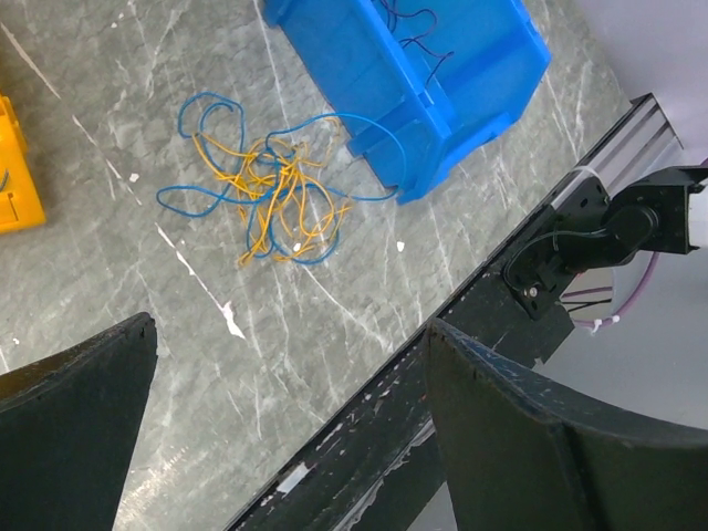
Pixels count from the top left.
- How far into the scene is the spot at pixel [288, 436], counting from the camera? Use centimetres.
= 39.0
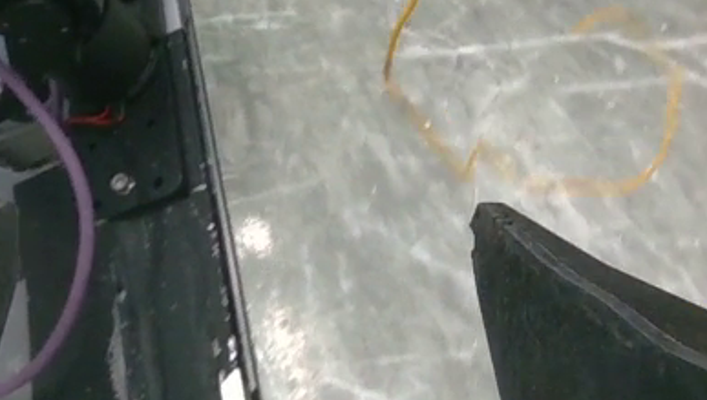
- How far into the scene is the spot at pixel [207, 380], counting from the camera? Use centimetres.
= 40.1
